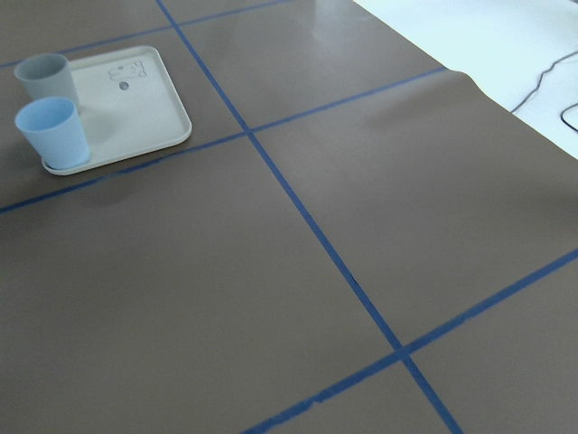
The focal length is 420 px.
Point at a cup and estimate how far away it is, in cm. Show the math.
Pixel: (49, 122)
Endpoints: (39, 98), (63, 168)
Span in the image = √((63 − 39)² + (168 − 98)²) = 74 px
True span ≈ 9.9 cm
Distance = focal length × true span ÷ span in the image = 420 × 9.9 ÷ 74 = 56.2 cm
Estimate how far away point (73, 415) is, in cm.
39.1
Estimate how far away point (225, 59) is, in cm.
80.2
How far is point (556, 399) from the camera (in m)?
0.394
